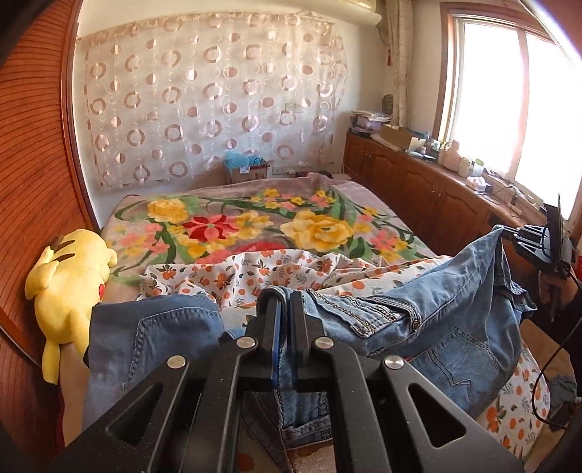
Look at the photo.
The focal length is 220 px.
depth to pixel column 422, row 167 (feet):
4
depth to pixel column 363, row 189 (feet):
4
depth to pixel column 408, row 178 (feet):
5
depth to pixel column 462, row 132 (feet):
4
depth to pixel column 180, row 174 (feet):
5
